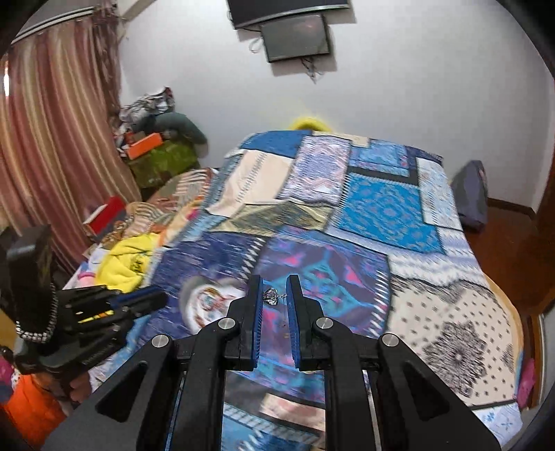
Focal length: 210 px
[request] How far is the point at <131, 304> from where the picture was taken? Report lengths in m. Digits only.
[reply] 0.159
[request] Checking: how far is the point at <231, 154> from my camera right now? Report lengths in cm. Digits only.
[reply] 71.1
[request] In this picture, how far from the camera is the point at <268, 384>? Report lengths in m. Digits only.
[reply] 0.203
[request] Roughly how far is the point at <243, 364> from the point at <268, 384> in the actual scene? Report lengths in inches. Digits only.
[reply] 7.6
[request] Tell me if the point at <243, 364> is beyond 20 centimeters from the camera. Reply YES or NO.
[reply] NO
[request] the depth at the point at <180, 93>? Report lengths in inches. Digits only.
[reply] 55.4
